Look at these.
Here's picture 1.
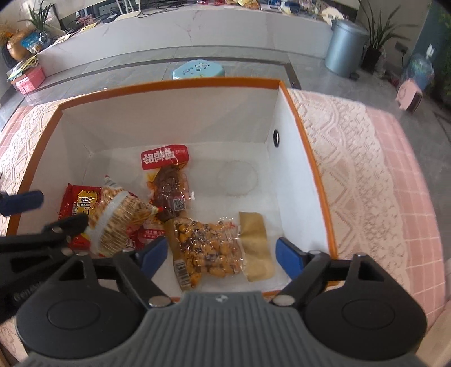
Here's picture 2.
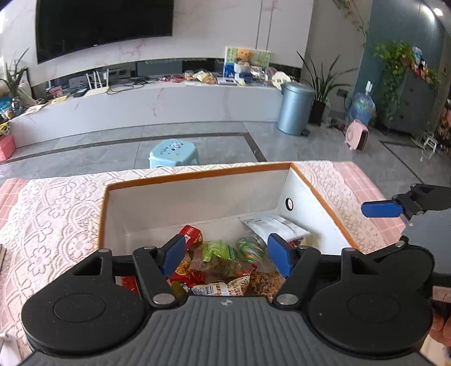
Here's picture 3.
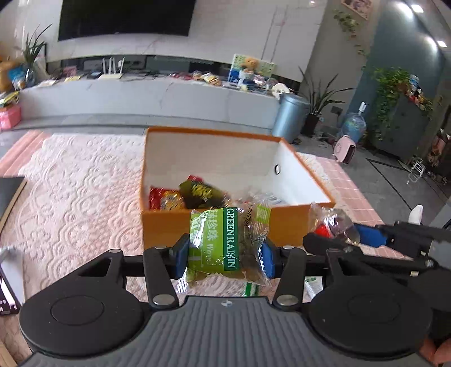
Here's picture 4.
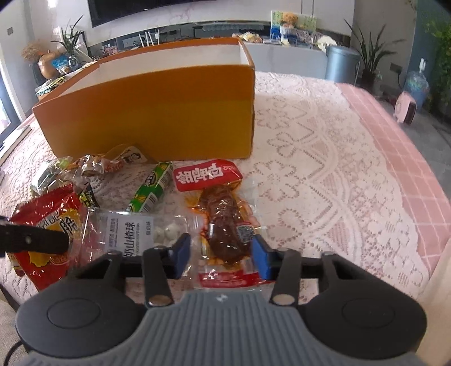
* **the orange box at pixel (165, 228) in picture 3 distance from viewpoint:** 23.5 centimeters
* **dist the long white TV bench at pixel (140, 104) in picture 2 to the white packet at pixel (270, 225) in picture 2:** 142.2 centimeters
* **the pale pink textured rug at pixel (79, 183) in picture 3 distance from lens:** 35.9 centimeters
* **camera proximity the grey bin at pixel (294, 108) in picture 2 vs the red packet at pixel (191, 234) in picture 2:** The red packet
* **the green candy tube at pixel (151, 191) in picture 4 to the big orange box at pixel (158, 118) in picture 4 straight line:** 7.8 centimeters
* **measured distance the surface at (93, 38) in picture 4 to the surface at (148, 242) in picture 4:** 235.6 centimeters
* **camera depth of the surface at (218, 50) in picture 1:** 120.8 centimeters
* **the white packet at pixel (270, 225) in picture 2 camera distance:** 30.6 centimeters
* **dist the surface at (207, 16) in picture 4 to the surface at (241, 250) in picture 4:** 189.7 centimeters
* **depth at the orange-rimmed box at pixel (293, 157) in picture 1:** 19.9 centimeters
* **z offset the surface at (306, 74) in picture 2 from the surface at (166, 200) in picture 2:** 137.9 centimeters
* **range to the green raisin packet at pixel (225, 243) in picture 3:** 12.6 centimeters
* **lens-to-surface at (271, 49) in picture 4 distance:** 129.7 centimeters
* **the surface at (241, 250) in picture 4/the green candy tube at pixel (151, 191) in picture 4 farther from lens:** The green candy tube at pixel (151, 191) in picture 4
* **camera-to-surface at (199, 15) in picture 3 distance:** 127.6 centimeters
